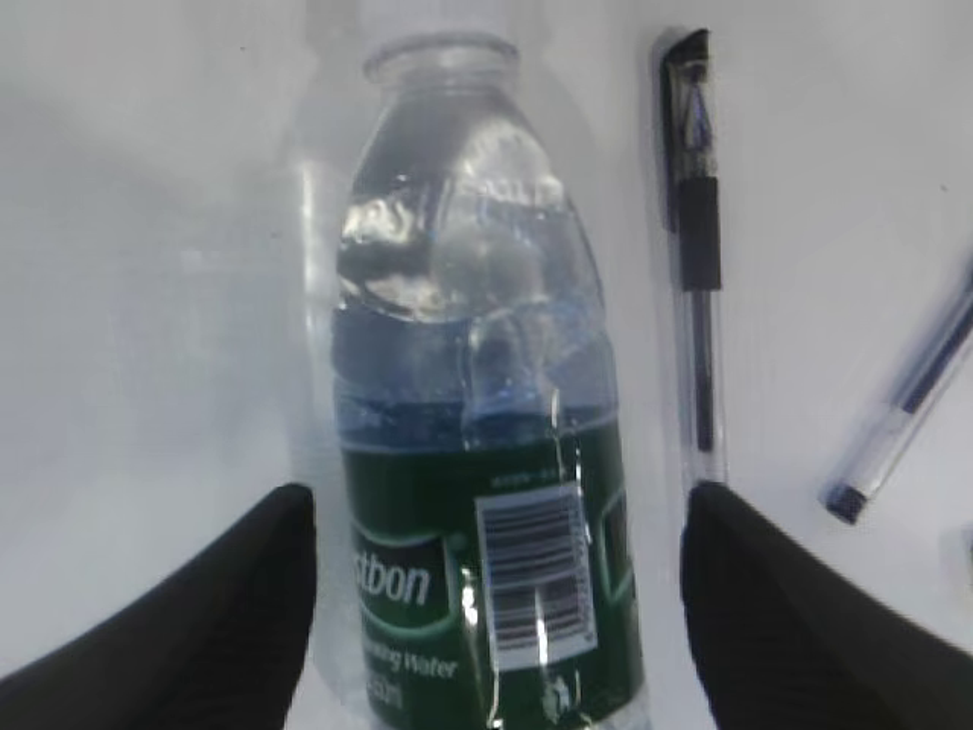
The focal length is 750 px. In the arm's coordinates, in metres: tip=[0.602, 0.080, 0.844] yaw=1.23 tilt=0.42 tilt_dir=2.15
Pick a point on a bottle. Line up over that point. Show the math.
Bottle: at (475, 361)
Going straight down, the gripper lands at: (479, 515)
Gap right in the picture ~ 0.000 m
Gap up in the picture ~ 0.028 m
Picture right, in the arm's axes = (cos(yaw), sin(yaw)) = (cos(1.23), sin(1.23)) = (0.334, 0.942)
Picture up, in the arm's axes = (-sin(yaw), cos(yaw)) = (-0.942, 0.334)
Move = gap right * picture right + gap up * picture up = 0.000 * (0.334, 0.942) + 0.028 * (-0.942, 0.334) = (-0.026, 0.009) m
Goal = tip + move = (0.602, 0.080) + (-0.026, 0.009) = (0.576, 0.089) m
Length of the move = sqrt((-0.026)**2 + 0.009**2) = 0.028 m
Lined up already (within 0.02 m)? 0.028 >= 0.02, so no
